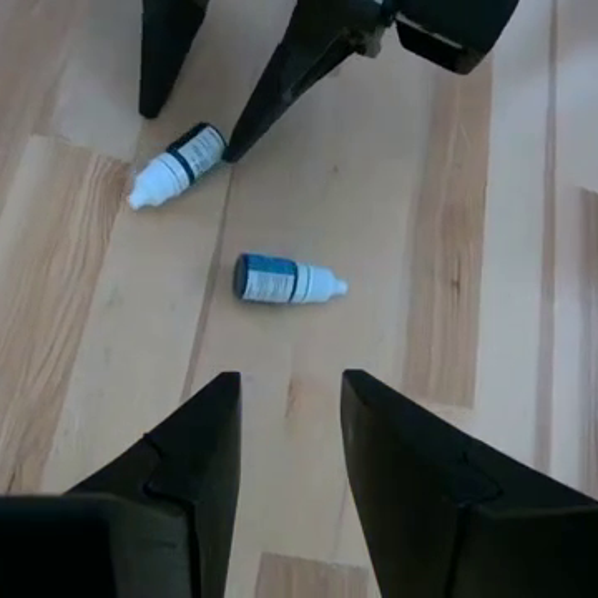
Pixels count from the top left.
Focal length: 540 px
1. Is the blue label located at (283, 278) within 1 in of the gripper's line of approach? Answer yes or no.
yes
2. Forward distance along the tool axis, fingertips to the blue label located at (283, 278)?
0.12 m
